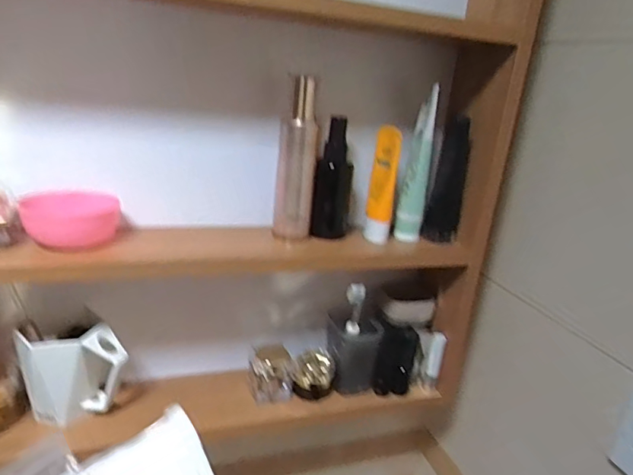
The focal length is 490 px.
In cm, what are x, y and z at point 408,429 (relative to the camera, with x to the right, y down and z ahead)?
(14.8, 30.8, 78.1)

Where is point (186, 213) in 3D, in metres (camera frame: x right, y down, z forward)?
(-0.152, -0.028, 0.569)

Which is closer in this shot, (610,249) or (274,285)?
(610,249)

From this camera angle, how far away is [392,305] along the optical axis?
2.070ft

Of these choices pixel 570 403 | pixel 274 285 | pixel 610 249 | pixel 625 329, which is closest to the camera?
pixel 610 249

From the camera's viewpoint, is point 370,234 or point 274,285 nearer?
point 370,234

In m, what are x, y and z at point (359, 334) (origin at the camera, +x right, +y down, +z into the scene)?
(0.051, 0.116, 0.580)

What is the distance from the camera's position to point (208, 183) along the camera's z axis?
1.837 ft

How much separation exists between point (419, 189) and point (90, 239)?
354 millimetres

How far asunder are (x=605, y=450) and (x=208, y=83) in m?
0.557

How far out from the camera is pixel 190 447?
0.929 feet

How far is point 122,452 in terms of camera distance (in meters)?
0.277

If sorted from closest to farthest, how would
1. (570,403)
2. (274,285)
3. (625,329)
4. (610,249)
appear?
(610,249), (625,329), (570,403), (274,285)

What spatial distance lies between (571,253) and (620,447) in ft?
0.657

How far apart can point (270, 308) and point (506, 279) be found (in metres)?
0.309

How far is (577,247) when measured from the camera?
453 millimetres

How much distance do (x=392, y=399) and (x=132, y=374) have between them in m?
0.323

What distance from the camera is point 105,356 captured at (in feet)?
1.606

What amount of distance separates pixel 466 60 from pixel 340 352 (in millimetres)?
384

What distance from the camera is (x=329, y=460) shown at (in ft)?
2.656

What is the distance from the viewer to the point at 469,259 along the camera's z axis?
1.907ft

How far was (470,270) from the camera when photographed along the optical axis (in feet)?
1.912
